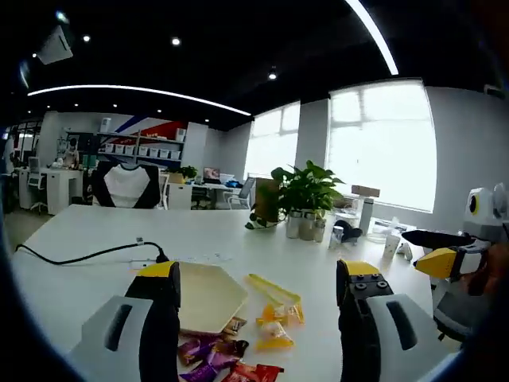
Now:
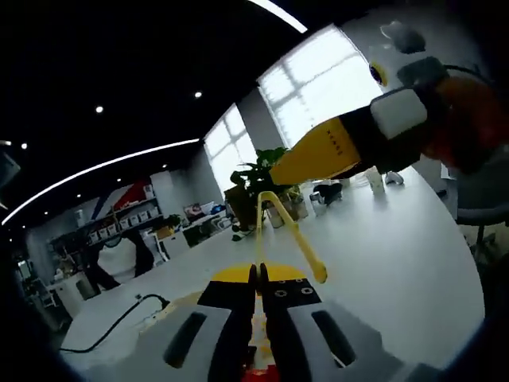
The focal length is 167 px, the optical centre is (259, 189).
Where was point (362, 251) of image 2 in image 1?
hidden
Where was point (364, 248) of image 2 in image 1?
hidden
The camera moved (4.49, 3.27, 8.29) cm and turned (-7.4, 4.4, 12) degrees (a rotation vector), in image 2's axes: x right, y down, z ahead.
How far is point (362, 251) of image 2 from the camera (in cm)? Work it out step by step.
Match in image 1: hidden, so can't triangulate
Estimated depth ~ 28.0 cm
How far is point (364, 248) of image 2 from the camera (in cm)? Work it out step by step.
Match in image 1: hidden, so can't triangulate
Estimated depth ~ 28.6 cm
